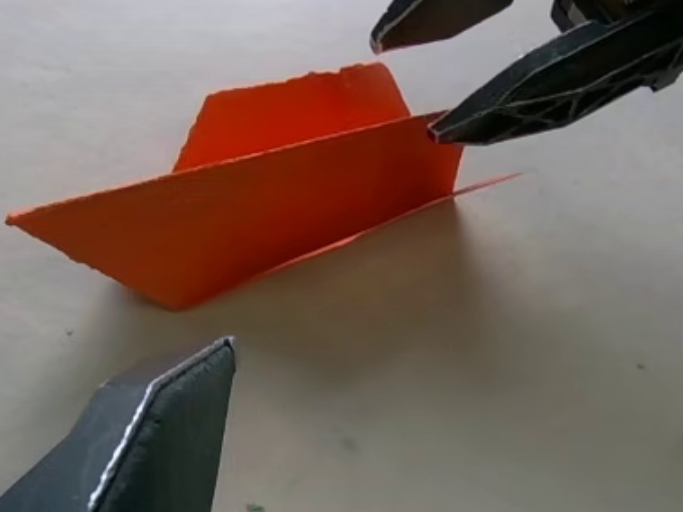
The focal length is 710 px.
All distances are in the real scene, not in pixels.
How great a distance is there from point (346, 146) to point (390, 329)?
0.054 metres

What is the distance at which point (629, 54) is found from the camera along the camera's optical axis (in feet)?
0.654

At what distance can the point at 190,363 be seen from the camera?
3.51 inches

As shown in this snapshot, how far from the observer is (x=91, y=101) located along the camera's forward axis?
0.245m

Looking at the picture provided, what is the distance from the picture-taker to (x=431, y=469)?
0.183 metres

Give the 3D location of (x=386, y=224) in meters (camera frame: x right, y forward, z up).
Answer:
(0.015, 0.240, 0.010)

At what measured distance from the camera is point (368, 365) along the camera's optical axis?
0.657 feet

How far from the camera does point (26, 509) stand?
65 mm

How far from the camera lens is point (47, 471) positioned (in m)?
0.068

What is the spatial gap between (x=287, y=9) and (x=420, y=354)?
0.571 feet

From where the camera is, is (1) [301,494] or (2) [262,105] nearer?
(1) [301,494]

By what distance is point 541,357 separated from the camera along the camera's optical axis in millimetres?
216

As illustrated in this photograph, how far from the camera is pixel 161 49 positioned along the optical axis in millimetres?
273

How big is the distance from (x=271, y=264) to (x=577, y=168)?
0.144 metres

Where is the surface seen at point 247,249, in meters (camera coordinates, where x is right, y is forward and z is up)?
(-0.025, 0.201, 0.001)

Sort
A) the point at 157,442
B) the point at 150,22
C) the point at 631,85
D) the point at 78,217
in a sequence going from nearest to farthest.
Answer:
the point at 157,442 → the point at 78,217 → the point at 631,85 → the point at 150,22

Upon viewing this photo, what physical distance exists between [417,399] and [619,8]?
5.14 inches

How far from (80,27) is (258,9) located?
2.84 inches

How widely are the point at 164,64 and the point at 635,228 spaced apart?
0.186 m

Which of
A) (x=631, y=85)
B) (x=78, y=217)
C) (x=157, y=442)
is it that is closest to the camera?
(x=157, y=442)

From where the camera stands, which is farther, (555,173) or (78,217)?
(555,173)

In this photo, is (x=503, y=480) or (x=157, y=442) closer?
(x=157, y=442)

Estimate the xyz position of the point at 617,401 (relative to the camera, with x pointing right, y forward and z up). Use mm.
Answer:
(85, 211, -45)
